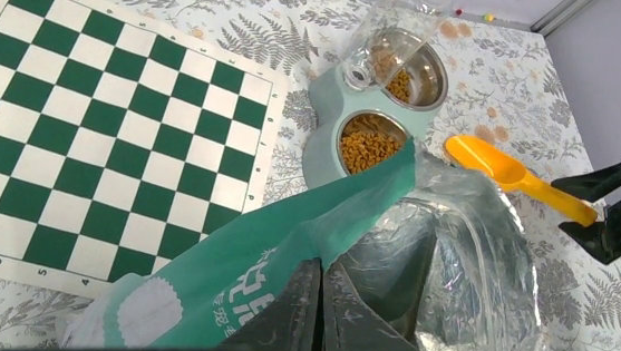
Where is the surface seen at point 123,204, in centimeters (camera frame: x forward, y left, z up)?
(49.1, 18.9, -3.0)

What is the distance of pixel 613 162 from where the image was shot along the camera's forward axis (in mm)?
839

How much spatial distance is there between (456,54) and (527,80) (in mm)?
160

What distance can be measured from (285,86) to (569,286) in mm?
514

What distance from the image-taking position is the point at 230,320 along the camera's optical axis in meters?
0.160

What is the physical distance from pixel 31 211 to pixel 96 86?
0.504ft

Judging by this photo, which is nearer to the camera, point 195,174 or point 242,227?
point 242,227

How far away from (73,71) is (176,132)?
0.403ft

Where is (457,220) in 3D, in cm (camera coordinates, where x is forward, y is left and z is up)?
(23.3, -7.3, -2.2)

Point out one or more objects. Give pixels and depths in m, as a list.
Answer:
- kibble [369, 147]: 0.617 m

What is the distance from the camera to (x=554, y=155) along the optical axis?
81.2cm

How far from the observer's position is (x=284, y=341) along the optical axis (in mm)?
82

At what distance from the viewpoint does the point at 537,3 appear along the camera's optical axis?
0.912 meters

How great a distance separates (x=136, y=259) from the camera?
474mm

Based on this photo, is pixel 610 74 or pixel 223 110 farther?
pixel 610 74

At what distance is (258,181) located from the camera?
563 mm

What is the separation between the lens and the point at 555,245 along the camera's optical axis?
0.724 m

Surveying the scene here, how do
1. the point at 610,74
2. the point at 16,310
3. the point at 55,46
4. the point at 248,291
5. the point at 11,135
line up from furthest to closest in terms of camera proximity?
the point at 610,74, the point at 55,46, the point at 11,135, the point at 16,310, the point at 248,291
